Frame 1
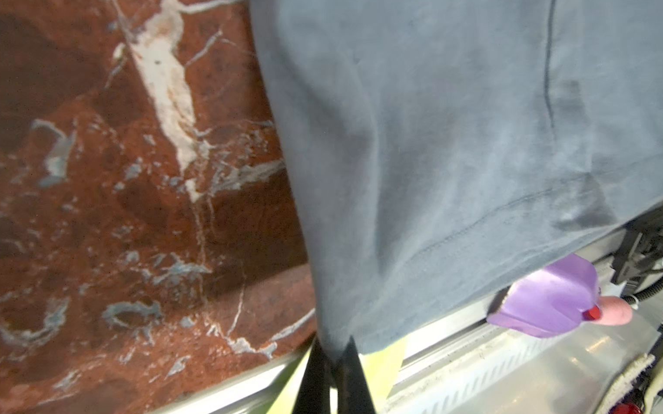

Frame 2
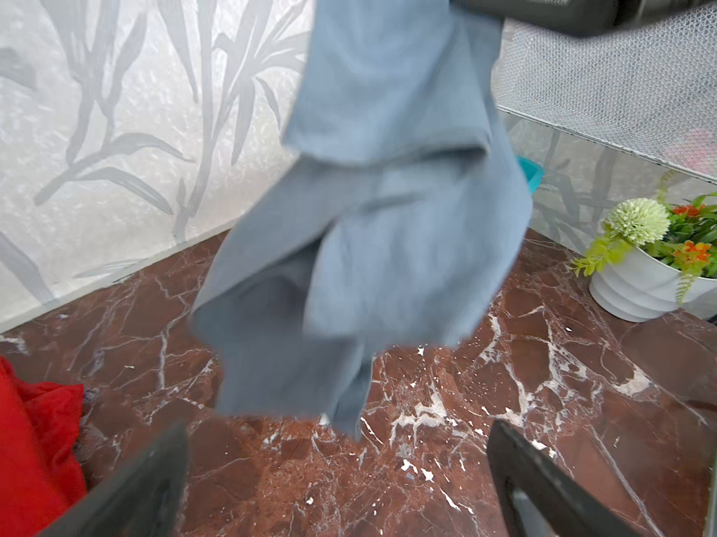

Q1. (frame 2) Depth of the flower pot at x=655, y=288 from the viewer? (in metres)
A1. I'd estimate 0.453 metres.

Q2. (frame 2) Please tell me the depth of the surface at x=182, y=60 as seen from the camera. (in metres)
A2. 0.414 metres or so.

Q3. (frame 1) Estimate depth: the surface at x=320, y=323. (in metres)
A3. Close to 0.101 metres.

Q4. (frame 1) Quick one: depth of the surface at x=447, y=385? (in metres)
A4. About 0.225 metres.

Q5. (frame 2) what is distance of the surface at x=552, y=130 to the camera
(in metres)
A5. Depth: 0.627 metres.

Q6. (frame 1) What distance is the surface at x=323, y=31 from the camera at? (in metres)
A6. 0.083 metres or so.

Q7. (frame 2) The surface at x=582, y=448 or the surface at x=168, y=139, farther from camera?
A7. I think the surface at x=168, y=139.

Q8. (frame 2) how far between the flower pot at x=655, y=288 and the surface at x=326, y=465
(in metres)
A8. That's roughly 0.498 metres.

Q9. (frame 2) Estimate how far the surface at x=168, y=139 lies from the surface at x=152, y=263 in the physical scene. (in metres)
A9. I'd say 0.199 metres.

